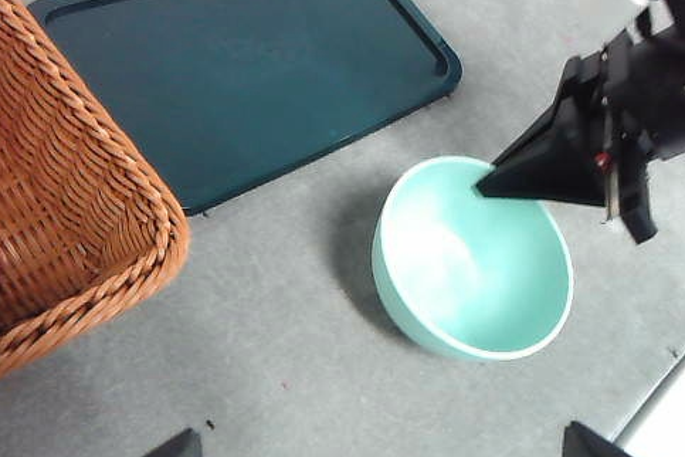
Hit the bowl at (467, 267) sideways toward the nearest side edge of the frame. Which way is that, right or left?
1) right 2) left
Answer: 1
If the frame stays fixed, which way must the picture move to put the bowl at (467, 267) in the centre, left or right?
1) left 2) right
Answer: 1
